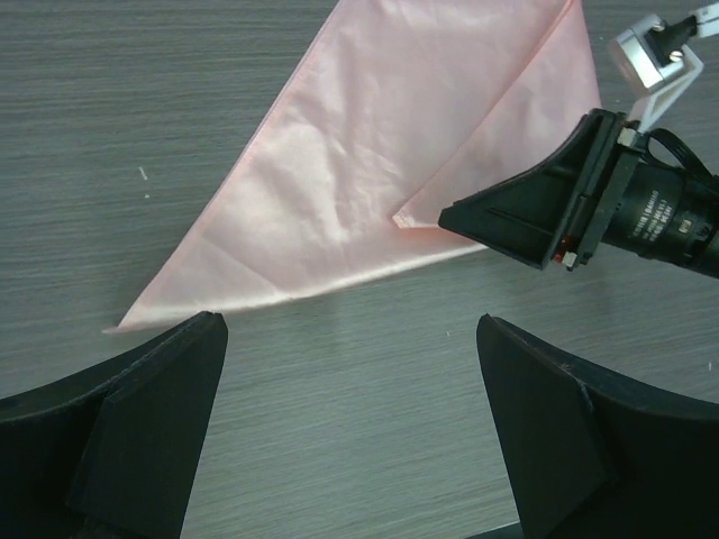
Which way, and how far, should the hand shift sideways to be centered on the napkin located at (371, 170)? Reply in plain English. That's 1.4 cm right.
How much farther forward along the gripper's axis is the napkin located at (371, 170) than the fingertips? Reply in plain English. That'd be 22.2 cm.
